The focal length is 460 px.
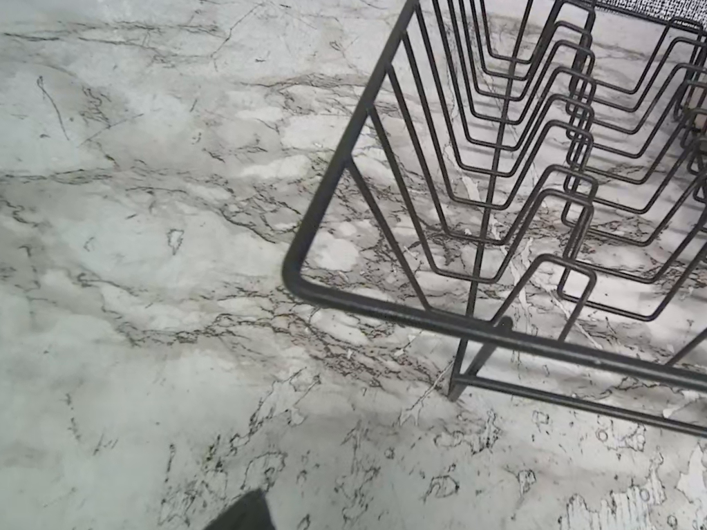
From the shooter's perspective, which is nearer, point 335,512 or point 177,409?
point 335,512

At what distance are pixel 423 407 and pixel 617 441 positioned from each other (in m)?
0.100

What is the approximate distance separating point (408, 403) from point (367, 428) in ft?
0.070

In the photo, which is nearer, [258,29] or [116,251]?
[116,251]

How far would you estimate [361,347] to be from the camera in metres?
0.248

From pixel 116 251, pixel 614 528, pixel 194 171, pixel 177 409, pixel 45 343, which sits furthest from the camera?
pixel 194 171

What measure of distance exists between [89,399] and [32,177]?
0.135 meters

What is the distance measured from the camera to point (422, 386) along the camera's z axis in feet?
0.767

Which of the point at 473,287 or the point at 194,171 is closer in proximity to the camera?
the point at 473,287

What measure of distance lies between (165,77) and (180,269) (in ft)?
0.501

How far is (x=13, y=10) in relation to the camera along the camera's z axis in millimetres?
404

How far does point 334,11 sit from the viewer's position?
0.415 metres

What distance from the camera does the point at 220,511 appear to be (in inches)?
8.44

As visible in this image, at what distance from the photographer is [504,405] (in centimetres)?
22.4

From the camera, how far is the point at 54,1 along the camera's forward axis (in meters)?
0.411

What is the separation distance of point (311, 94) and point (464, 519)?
280 mm

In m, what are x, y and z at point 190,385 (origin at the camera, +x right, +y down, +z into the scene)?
(-0.069, 0.051, 0.244)

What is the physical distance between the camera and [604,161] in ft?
1.030

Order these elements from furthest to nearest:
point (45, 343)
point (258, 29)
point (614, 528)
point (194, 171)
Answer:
point (258, 29) → point (194, 171) → point (45, 343) → point (614, 528)

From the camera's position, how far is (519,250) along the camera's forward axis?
0.906 feet

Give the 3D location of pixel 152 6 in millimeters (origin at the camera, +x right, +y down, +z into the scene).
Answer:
(-144, -185, 413)

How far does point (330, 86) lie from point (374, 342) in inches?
7.84

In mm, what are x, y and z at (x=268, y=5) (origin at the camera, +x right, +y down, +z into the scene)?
(-64, -202, 418)
